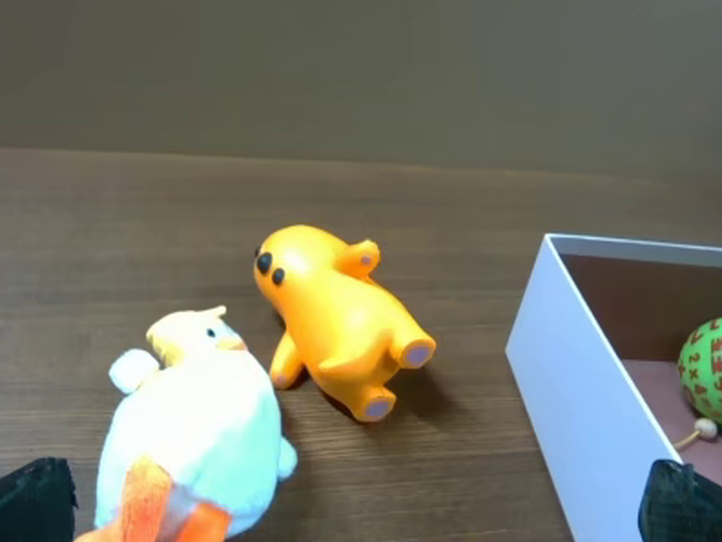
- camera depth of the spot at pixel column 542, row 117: 63.4 centimetres
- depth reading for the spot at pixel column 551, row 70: 60.5 centimetres
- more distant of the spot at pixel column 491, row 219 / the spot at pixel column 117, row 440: The spot at pixel column 491, row 219
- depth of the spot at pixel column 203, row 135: 58.8 centimetres
